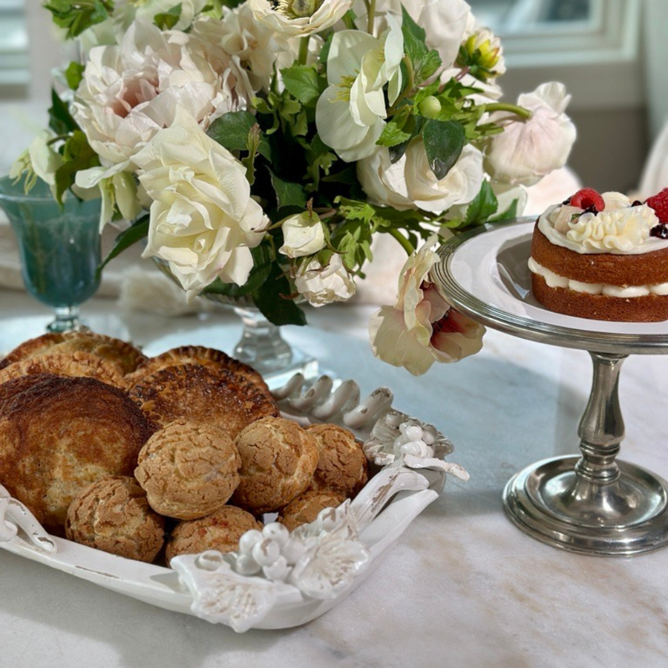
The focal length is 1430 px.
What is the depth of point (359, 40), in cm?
98.7
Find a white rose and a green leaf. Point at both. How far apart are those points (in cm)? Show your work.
White rose: at (198, 207), depth ≈ 95.1 cm
Green leaf: at (418, 49), depth ≈ 99.8 cm
Difference in the image plane ≈ 18.8 cm
Depth difference = 99.8 - 95.1 = 4.7 cm
Total distance = sqrt(difference in the image plane^2 + depth difference^2) = sqrt(18.8^2 + 4.7^2) = 19.4 cm
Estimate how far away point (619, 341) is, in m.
0.912
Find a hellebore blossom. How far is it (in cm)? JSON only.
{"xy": [359, 90], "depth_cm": 96.1}
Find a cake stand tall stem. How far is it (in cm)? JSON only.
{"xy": [602, 423], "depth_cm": 102.2}
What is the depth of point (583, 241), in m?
0.983
